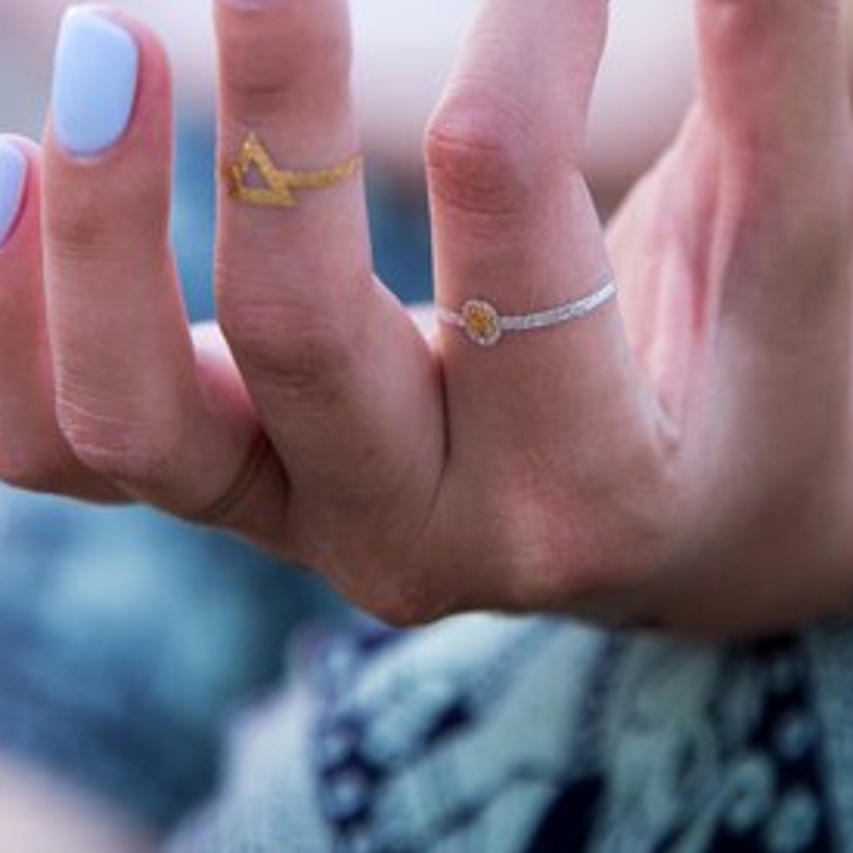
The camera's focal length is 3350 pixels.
[INFO] the point at (x=780, y=88) camera distance: 13.9 inches
[INFO] the ring with yellow gemstone at (x=500, y=324) camera distance: 13.0 inches
[INFO] the point at (x=20, y=438) camera distance: 13.7 inches
[INFO] the point at (x=541, y=578) camera distance: 13.6 inches
[INFO] the point at (x=103, y=259) camera distance: 12.8 inches
[INFO] the ring with yellow gemstone at (x=500, y=324) to the point at (x=541, y=578) dist: 1.2 inches
